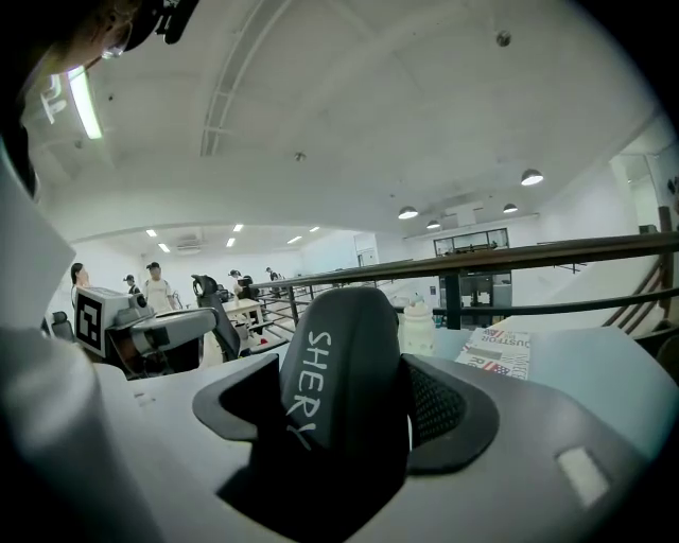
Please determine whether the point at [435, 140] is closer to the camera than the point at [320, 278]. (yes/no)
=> No.
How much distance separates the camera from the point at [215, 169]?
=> 211cm.
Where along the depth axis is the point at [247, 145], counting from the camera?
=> 223cm.
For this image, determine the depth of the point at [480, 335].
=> 36cm.
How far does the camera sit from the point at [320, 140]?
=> 254cm.
